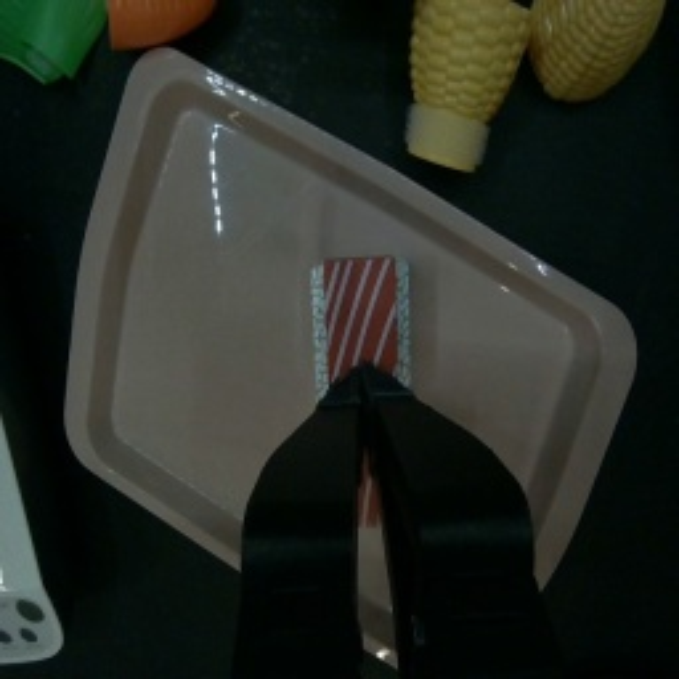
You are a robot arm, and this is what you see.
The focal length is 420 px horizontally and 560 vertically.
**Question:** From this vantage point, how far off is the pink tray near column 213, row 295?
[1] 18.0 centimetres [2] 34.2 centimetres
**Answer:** [1] 18.0 centimetres

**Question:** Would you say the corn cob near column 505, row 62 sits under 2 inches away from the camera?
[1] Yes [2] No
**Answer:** [2] No

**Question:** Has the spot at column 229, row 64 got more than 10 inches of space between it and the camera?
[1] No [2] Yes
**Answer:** [1] No

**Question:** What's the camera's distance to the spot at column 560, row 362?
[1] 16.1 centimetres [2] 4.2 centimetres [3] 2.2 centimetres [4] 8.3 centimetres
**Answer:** [1] 16.1 centimetres

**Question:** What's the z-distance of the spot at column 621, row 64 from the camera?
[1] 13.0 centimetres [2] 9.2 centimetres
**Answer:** [1] 13.0 centimetres

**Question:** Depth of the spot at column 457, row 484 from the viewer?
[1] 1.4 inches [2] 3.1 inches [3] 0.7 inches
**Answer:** [2] 3.1 inches

